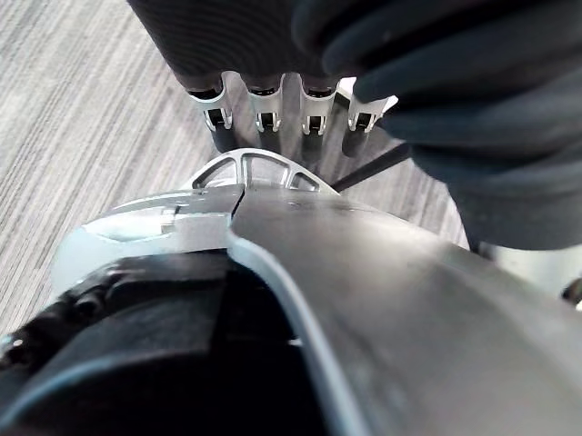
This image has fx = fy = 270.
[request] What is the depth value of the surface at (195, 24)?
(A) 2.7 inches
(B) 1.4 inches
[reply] A
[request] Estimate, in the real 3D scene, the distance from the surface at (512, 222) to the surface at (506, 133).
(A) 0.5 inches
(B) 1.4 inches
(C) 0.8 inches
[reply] B
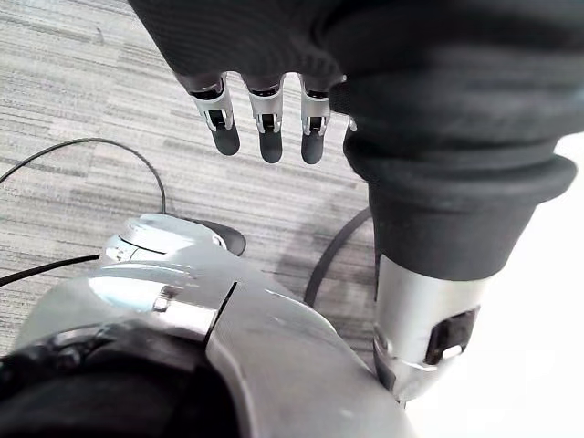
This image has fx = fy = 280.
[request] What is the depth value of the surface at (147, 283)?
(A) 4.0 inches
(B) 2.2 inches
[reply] A
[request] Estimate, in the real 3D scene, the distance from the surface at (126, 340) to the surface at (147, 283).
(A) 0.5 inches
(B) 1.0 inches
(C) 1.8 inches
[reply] B
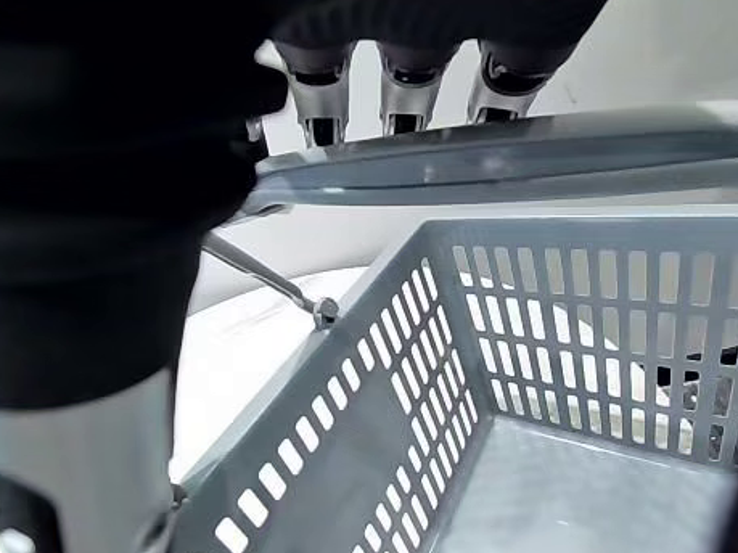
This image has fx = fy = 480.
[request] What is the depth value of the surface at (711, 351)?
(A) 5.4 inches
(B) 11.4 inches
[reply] B
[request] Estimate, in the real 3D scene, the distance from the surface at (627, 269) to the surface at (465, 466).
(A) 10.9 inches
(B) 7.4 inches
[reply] B
